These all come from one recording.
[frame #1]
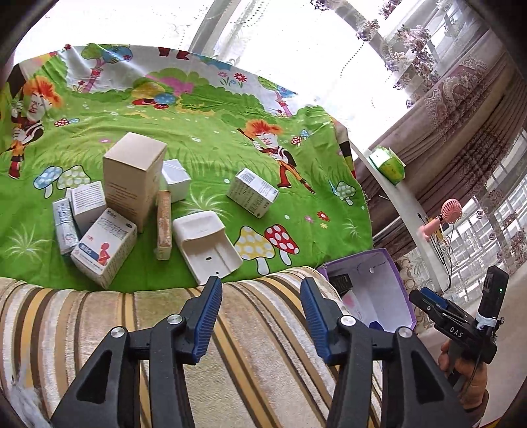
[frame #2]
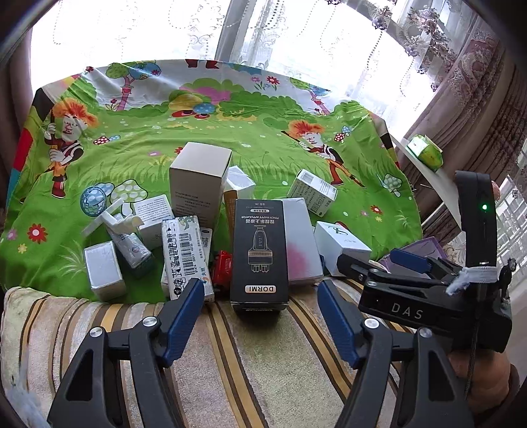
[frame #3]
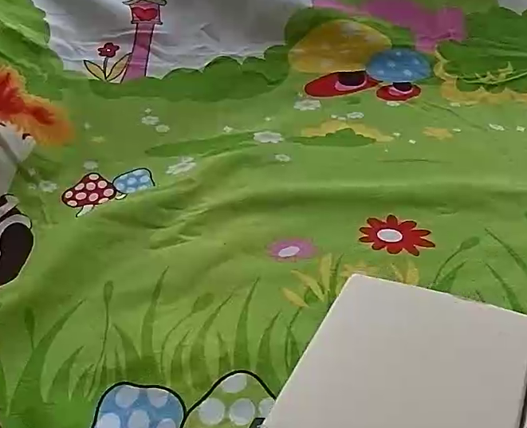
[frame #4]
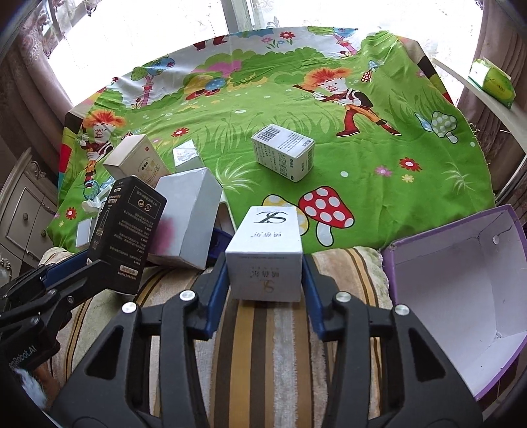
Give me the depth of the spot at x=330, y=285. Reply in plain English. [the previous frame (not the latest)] Looks like 24.3 centimetres.
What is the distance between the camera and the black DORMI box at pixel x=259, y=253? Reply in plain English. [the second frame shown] Roughly 13.9 centimetres from the viewpoint.
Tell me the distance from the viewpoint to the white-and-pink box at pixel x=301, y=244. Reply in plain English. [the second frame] Roughly 18.9 centimetres from the viewpoint.
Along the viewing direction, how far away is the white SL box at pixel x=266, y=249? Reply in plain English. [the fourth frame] About 10.3 centimetres from the camera.
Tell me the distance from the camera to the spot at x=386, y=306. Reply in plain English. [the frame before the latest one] I'd estimate 11.1 centimetres.
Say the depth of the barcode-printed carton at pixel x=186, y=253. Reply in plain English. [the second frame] About 15.1 centimetres.
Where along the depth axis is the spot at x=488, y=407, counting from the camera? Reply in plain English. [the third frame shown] Roughly 8.5 centimetres from the viewpoint.
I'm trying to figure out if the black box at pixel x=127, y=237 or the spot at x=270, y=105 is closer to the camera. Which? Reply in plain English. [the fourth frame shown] the black box at pixel x=127, y=237
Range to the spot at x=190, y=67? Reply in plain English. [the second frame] Depth: 42.3 centimetres.
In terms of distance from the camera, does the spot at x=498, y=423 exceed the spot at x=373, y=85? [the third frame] nope
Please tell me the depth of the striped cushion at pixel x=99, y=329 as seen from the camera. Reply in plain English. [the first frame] 9.2 centimetres from the camera.
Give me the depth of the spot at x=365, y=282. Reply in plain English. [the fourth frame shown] The camera is 13.0 centimetres from the spot at x=365, y=282.
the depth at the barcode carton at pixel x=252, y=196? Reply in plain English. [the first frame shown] Around 30.1 centimetres.
